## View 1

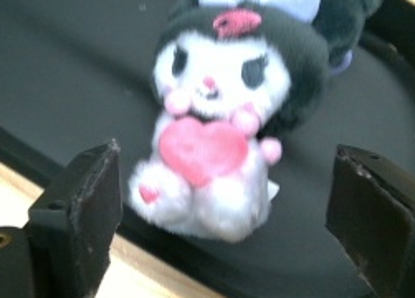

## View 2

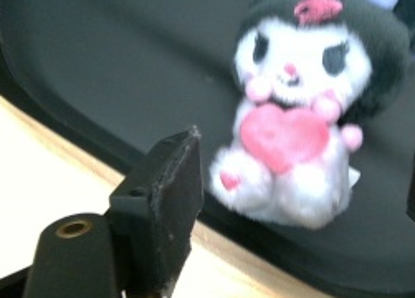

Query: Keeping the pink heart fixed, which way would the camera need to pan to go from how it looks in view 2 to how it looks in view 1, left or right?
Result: Right
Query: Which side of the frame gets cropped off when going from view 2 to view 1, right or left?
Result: Left
